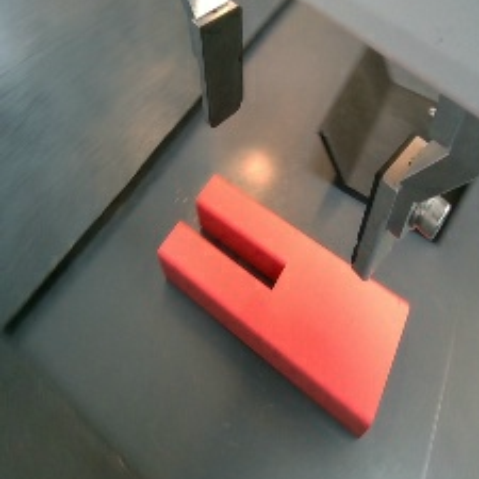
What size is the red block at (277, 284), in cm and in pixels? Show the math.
Actual span ~ 14.9 cm
Edge pixels: (200, 223), (388, 374)
Span in the image = sqrt((388 - 200)**2 + (374 - 223)**2) = 241 px
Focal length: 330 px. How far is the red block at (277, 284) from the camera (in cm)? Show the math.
Distance = focal length * actual span / span in the image = 330 * 14.9 / 241 = 20.4 cm
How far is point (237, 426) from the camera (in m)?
0.19
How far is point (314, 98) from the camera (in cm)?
32.5
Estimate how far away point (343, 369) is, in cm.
18.5
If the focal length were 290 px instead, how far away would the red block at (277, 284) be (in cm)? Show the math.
Distance = focal length * actual span / span in the image = 290 * 14.9 / 241 = 17.9 cm
